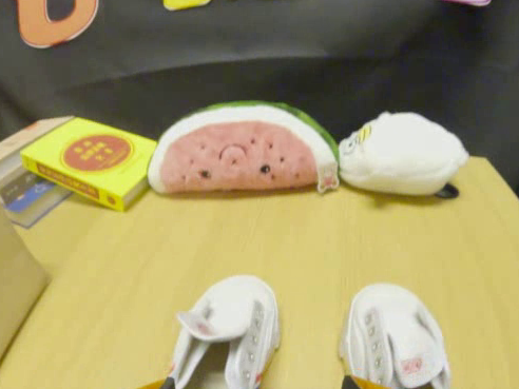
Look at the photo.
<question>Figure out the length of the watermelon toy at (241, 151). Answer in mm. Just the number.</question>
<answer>277</answer>
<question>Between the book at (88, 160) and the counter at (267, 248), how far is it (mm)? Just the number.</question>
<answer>379</answer>
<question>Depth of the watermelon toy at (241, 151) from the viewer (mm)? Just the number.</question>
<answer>486</answer>
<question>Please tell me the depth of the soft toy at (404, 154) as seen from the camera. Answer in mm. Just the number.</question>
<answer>444</answer>
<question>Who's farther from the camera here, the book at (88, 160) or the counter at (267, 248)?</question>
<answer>book</answer>
